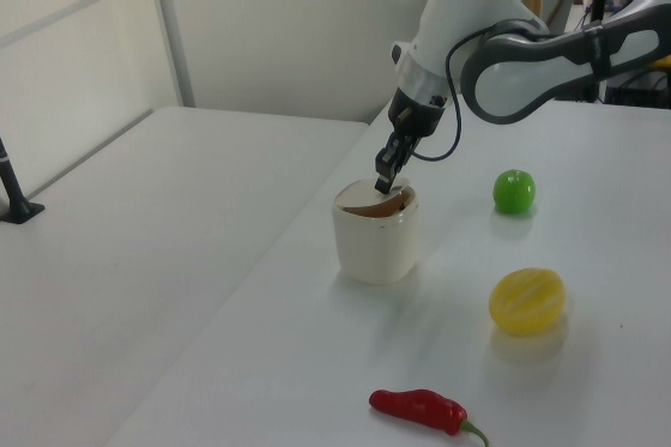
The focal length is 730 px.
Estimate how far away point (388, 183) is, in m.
1.135
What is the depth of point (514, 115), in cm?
88.6
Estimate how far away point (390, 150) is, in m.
1.053
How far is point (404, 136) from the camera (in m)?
1.043
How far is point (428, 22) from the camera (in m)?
0.936
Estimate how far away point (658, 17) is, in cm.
80.0
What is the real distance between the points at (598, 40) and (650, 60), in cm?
6.4
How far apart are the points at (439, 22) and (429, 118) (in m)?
0.139
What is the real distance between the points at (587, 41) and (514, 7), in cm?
13.2
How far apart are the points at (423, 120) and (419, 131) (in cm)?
1.9
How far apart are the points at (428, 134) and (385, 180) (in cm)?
11.1
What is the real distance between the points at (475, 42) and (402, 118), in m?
0.147
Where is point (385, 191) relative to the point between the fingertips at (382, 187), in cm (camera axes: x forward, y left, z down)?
-0.9, -0.3, 0.7
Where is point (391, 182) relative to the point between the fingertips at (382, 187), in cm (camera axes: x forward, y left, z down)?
-2.0, -1.2, -0.5
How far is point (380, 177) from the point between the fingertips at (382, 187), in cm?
2.9
